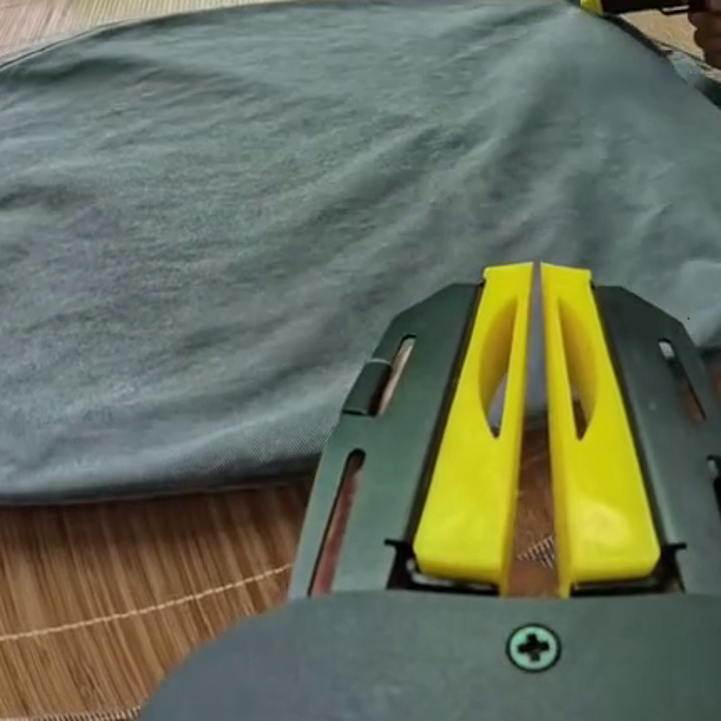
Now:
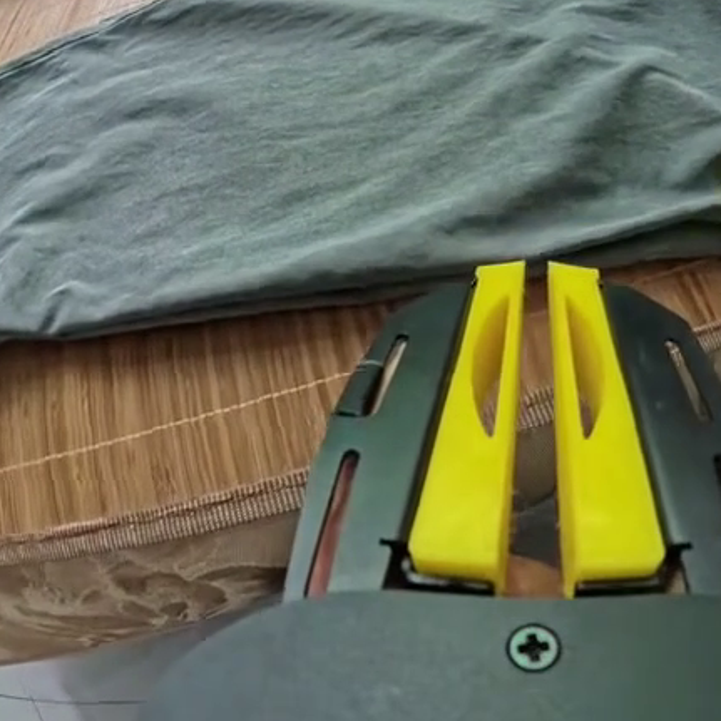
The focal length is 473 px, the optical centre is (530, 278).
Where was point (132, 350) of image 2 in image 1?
[20, 528]
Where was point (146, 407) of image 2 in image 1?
[47, 599]
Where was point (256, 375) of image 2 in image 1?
[172, 571]
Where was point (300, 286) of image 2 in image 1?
[214, 472]
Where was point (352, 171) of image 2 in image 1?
[266, 309]
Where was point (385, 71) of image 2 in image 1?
[305, 168]
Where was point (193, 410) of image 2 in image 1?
[103, 609]
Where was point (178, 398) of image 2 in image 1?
[82, 593]
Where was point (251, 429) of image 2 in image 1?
[176, 635]
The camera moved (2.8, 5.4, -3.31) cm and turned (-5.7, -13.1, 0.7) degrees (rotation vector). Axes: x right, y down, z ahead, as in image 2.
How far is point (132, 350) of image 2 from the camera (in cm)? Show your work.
In image 1: (20, 528)
Lens distortion: too large to triangulate
Depth ≈ 19.1 cm
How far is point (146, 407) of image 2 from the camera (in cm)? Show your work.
In image 1: (47, 599)
Lens distortion: too large to triangulate
Depth ≈ 18.3 cm
